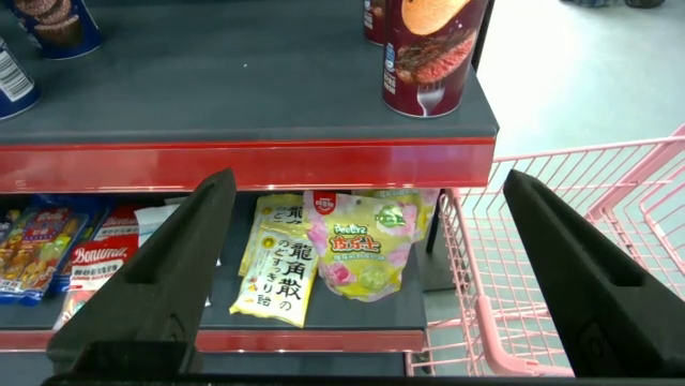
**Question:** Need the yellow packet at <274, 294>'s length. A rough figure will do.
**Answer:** 167 mm

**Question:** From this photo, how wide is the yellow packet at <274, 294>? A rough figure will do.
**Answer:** 118 mm

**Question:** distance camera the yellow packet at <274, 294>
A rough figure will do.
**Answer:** 605 mm

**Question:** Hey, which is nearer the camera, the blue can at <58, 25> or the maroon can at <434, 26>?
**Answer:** the maroon can

